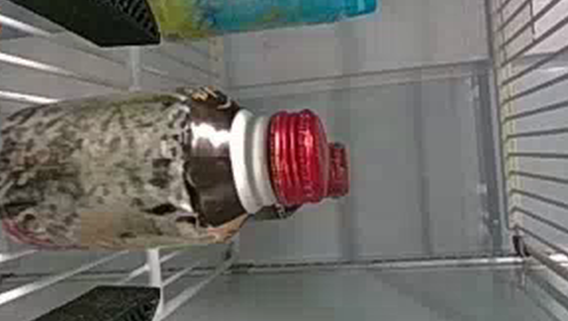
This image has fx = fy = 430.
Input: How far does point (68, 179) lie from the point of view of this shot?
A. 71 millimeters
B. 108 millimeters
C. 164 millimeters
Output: C.
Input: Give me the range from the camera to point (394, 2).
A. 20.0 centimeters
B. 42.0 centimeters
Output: B.
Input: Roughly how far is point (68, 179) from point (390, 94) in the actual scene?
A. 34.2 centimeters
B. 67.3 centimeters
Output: A.
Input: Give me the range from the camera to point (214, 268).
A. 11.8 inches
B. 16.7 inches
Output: B.
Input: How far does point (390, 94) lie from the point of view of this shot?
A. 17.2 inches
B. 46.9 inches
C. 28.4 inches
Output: A.
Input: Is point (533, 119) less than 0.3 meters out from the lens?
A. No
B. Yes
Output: A.
